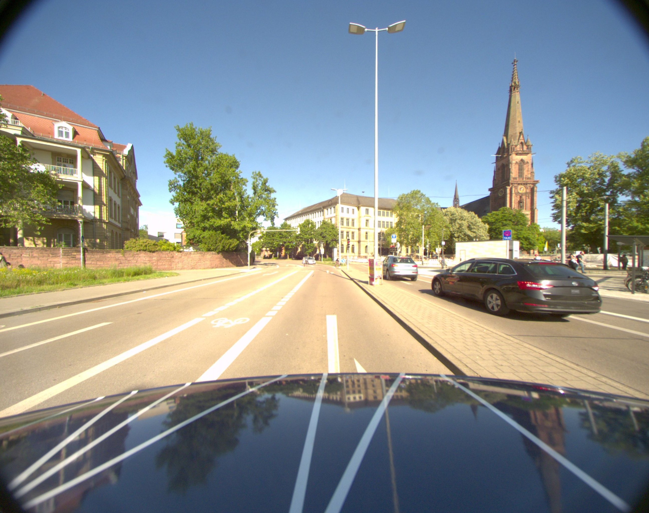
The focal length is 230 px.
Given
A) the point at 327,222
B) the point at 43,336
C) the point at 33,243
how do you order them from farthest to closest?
the point at 327,222 → the point at 33,243 → the point at 43,336

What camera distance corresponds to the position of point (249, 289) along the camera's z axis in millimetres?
12376

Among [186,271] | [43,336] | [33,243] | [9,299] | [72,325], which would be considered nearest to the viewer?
[43,336]

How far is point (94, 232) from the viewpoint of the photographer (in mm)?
29362

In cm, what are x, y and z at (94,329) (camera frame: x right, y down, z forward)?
(-582, 177, 573)

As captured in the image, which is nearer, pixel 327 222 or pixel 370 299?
pixel 370 299

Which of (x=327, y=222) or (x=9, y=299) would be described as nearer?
(x=9, y=299)

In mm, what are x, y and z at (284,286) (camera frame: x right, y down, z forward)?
(-2441, 1605, 13501)

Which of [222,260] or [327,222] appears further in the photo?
[327,222]

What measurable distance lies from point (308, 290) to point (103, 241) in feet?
112

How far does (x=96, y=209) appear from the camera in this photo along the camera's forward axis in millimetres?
29456

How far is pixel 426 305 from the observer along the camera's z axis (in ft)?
22.5

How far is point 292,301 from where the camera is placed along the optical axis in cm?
880

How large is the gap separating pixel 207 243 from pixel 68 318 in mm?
23916

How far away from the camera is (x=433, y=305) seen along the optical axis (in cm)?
757

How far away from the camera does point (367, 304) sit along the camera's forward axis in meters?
7.81

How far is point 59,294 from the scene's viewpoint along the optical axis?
10208 millimetres

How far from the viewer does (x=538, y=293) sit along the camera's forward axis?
4.81 metres

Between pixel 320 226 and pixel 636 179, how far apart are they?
198 feet

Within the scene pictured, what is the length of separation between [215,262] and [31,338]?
27.0 m

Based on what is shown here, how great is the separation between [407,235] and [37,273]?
63026 millimetres

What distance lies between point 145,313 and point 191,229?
49.2 m

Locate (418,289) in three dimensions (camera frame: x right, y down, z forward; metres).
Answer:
(4.59, 1.51, 11.27)
